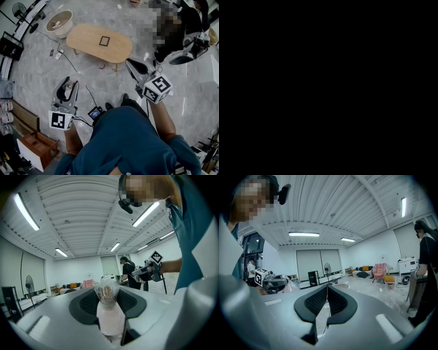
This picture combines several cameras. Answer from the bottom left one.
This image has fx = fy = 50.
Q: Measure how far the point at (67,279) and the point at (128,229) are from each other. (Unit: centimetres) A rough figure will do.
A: 543 cm
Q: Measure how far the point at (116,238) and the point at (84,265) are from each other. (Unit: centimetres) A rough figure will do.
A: 329 cm
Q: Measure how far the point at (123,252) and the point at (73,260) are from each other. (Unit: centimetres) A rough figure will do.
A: 524 cm
